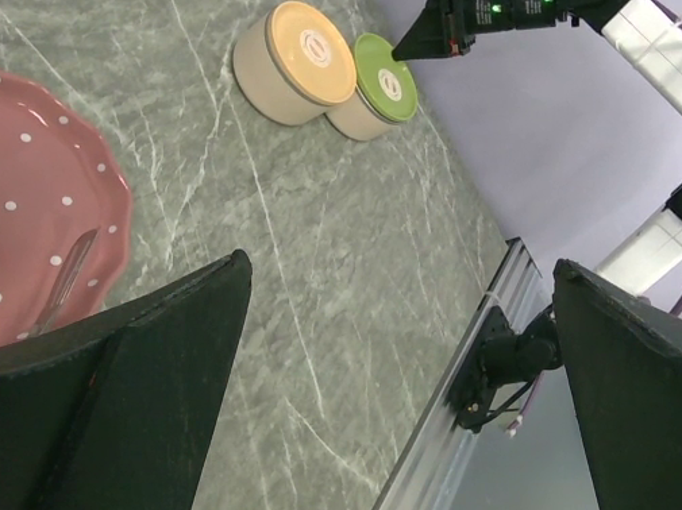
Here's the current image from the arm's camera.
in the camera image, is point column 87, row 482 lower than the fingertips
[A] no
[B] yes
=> B
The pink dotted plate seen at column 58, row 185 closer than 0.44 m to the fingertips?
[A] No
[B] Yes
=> B
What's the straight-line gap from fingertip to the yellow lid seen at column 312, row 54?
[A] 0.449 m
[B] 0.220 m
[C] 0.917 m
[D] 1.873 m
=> A
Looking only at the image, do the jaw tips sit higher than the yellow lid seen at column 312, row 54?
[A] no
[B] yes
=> A
